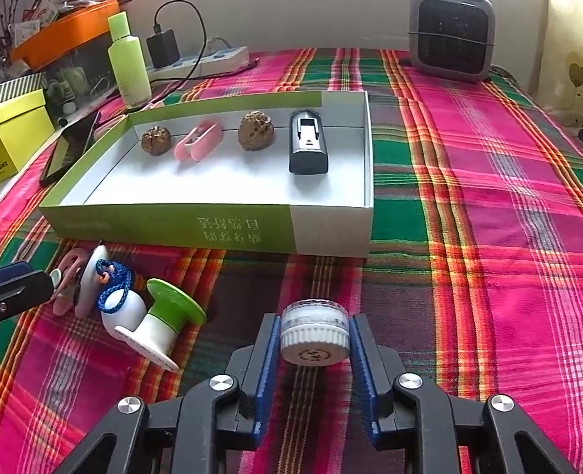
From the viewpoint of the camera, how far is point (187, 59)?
18.39 inches

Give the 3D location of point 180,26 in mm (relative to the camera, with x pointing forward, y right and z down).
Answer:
(543, -256, -472)

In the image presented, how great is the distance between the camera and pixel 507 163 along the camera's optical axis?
0.203m

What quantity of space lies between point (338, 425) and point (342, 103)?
0.228m

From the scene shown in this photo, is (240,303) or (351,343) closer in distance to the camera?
(351,343)

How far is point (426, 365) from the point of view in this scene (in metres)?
0.115

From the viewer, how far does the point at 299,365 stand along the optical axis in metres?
0.117

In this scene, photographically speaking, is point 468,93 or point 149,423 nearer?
point 149,423

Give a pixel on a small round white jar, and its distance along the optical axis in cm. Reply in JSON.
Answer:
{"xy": [313, 332], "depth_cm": 10.7}

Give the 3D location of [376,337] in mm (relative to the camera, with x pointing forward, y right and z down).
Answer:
(128, 38, 45)

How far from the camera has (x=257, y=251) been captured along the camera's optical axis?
16.7 cm

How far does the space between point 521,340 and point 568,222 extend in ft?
0.372

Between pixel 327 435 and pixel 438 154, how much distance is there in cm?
20.9

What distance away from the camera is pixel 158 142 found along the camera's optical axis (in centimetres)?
25.3

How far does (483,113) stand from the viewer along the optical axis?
0.876 ft

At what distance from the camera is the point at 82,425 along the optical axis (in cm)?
10.8

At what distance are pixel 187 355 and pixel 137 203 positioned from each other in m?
0.086

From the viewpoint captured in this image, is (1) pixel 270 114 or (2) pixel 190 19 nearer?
(1) pixel 270 114

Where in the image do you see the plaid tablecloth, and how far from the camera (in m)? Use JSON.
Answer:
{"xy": [513, 261], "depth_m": 0.141}
